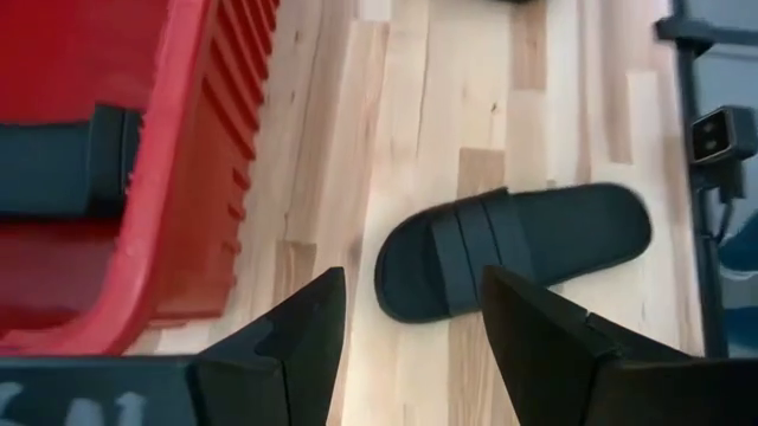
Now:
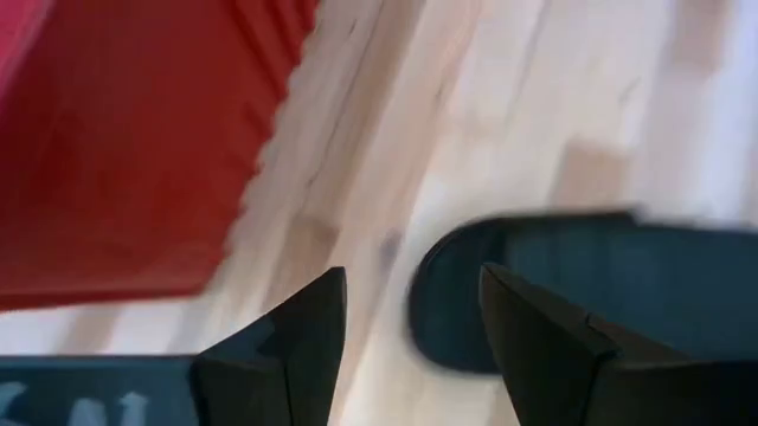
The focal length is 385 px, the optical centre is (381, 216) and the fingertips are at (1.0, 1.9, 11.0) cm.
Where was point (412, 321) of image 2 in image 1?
[382, 293]
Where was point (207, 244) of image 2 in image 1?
[218, 278]
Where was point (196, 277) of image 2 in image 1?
[214, 305]
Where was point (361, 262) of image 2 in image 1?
[337, 264]
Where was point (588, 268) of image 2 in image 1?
[484, 231]
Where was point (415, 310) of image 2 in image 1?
[382, 287]
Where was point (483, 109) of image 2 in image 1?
[400, 138]
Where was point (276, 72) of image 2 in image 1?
[245, 139]
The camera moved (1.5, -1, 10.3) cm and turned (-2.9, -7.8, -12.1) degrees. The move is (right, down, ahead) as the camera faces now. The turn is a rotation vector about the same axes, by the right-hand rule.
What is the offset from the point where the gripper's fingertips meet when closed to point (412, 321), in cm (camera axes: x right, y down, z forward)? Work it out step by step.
Same point in image 1: (382, 293)
Lens distortion: small
Corrected for the turn = (382, 293) rotated by (2.9, 7.8, 12.1) degrees = (420, 278)
Disparity in y = 278 - 321 = -43 px
Pixels from centre = 278 - 216 = 62 px
Depth = (focal length · move down - pixels from centre · move ahead) / disparity = (385 · (-1) - 62 · 10.3) / (-43) = (-385 - 638.6) / (-43) = -1023.6 / (-43) = 23.8 cm
Right of the camera = (x - centre x) · depth / focal length = (412 - 381) · 23.8 / 385 = 1.9 cm
Down from the camera = (y - centre y) · depth / focal length = (321 - 216) · 23.8 / 385 = 6.5 cm
Offset = (right, down, depth) - fingertips = (1.9, 6.5, 23.8) - (1.0, 1.9, 11.0) = (0.9, 4.6, 12.8) cm
Would the fingertips close on that exact spot? no
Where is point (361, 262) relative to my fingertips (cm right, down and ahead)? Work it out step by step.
Same point in image 1: (337, 264)
Lens distortion: small
Corrected for the turn = (337, 264) rotated by (2.9, 7.8, 12.1) degrees = (382, 239)
Disparity in y = 239 - 262 = -23 px
Pixels from centre = 239 - 216 = 23 px
Depth = (focal length · move down - pixels from centre · move ahead) / disparity = (385 · (-1) - 23 · 10.3) / (-23) = (-385 - 236.9) / (-23) = -621.9 / (-23) = 27.0 cm
Right of the camera = (x - centre x) · depth / focal length = (361 - 381) · 27.0 / 385 = -1.4 cm
Down from the camera = (y - centre y) · depth / focal length = (262 - 216) · 27.0 / 385 = 3.2 cm
Offset = (right, down, depth) - fingertips = (-1.4, 3.2, 27.0) - (1.0, 1.9, 11.0) = (-2.4, 1.3, 16.0) cm
Would the fingertips close on that exact spot? no
